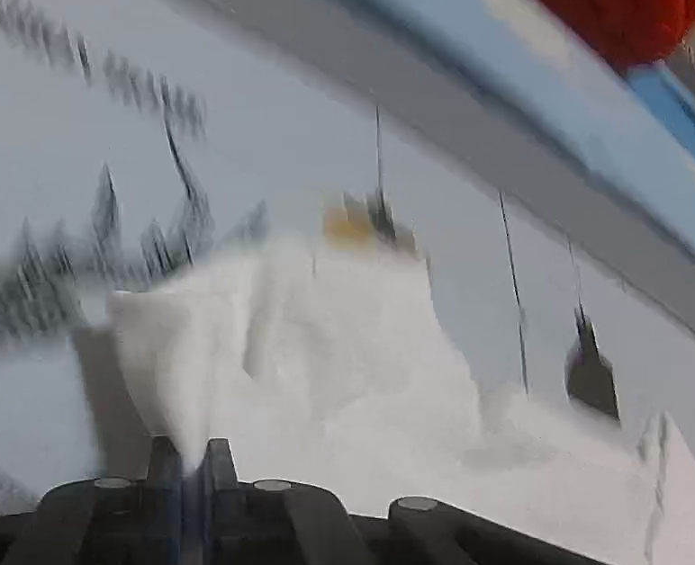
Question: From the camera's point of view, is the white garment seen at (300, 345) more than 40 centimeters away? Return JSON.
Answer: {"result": false}

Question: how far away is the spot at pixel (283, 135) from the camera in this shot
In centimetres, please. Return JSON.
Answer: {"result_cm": 29}

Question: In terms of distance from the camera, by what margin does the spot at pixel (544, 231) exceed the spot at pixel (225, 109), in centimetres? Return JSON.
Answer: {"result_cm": 13}

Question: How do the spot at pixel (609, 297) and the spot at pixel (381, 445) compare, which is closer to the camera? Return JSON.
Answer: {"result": "spot at pixel (381, 445)"}

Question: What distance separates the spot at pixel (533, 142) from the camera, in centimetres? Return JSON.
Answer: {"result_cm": 46}

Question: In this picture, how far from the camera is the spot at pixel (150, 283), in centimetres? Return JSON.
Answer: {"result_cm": 21}

